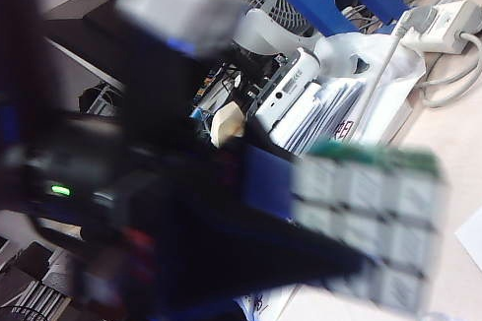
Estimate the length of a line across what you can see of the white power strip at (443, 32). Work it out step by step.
True size: about 8.3 cm
Edge pixels: (425, 51), (473, 3)
Apparent size = sqrt((473 - 425)^2 + (51 - 3)^2) = 68 px
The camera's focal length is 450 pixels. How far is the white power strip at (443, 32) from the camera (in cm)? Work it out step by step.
Distance from the camera = focal length * true size / apparent size = 450 * 8.3 / 68 = 54.9 cm
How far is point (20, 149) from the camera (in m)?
0.21
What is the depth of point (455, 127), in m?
0.48
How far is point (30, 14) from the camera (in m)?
0.20
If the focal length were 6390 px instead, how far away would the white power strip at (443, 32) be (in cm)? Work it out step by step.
Distance from the camera = focal length * true size / apparent size = 6390 * 8.3 / 68 = 780.0 cm
